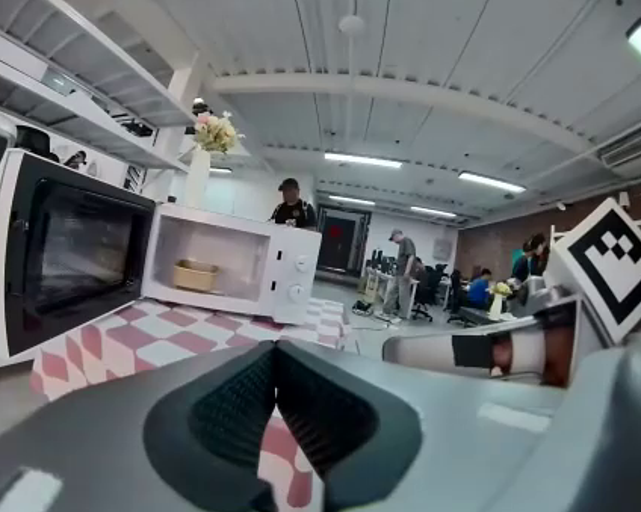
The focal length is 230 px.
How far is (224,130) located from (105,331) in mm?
665

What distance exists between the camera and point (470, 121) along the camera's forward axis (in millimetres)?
2432

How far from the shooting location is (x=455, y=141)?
2.967 metres

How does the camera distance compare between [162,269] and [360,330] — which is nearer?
[162,269]

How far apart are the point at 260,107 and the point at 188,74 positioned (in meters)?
1.290

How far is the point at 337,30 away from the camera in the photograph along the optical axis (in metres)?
1.483

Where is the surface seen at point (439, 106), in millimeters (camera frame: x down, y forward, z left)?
(-1554, 2088, -1336)

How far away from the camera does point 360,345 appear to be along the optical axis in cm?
263.2

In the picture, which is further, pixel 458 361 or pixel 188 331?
pixel 188 331

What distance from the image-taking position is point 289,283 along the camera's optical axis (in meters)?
0.555

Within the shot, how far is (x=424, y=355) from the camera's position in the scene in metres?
0.129

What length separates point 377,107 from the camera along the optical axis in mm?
2564

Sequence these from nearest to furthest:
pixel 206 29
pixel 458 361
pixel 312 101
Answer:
pixel 458 361 < pixel 206 29 < pixel 312 101

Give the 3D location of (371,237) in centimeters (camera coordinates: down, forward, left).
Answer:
(-39.1, 507.2, -112.2)

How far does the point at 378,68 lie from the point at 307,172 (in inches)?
111.58

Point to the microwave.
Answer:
(251, 262)

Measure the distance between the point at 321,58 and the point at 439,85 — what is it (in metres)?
1.281

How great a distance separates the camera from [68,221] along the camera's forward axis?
0.191 meters
